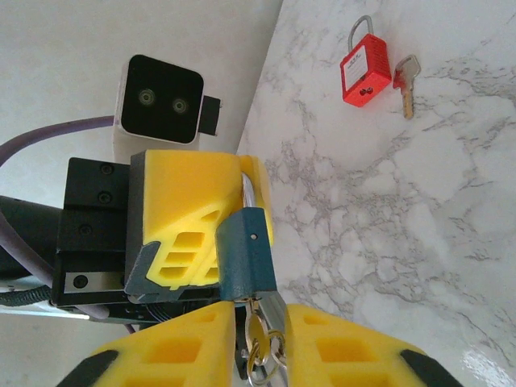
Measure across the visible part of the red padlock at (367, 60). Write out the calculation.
Actual size ≈ 4.2 cm
Edge pixels: (341, 62), (388, 59)
Apparent size = sqrt((388 - 341)^2 + (62 - 59)^2) = 47 px
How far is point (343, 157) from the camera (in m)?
0.29
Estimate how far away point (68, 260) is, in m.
0.14
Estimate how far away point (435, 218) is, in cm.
19.1
